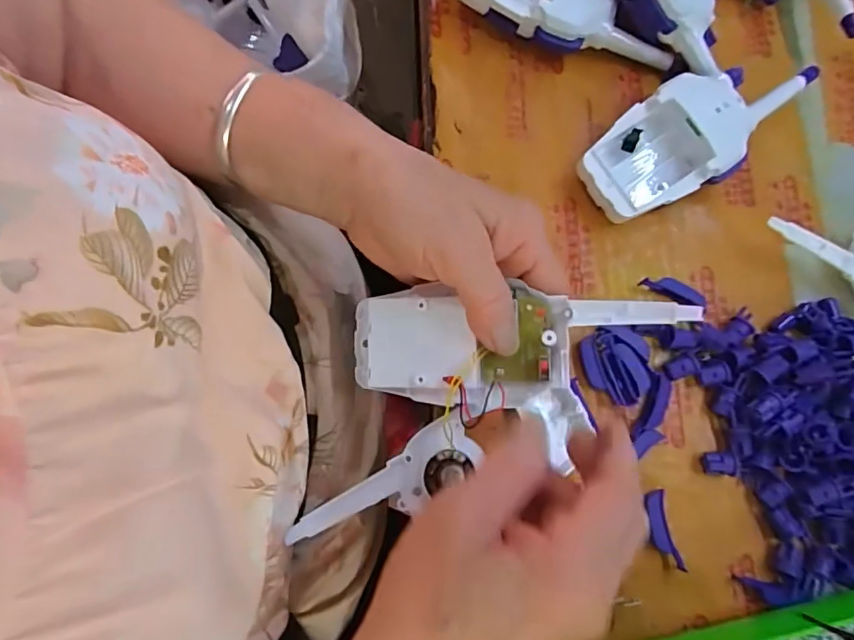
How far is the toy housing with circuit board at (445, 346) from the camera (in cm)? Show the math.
Endpoints: (354, 317), (702, 317)
Actual span: about 17.4 cm
Span in the image = 702 - 354 = 348 px
Focal length: about 530 px
Depth = focal length * actual span / span in the image = 530 * 17.4 / 348 = 26.5 cm
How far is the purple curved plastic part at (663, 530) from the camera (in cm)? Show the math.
Endpoints: (657, 488), (681, 571)
Actual span: about 4.8 cm
Span in the image = sqrt((681 - 657)^2 + (571 - 488)^2) = 86 px
Depth = focal length * actual span / span in the image = 530 * 4.8 / 86 = 29.6 cm
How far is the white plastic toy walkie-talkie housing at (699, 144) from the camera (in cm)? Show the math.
Endpoints: (600, 208), (814, 65)
Actual span: about 16.2 cm
Span in the image = sqrt((814 - 600)^2 + (208 - 65)^2) = 257 px
Depth = focal length * actual span / span in the image = 530 * 16.2 / 257 = 33.4 cm
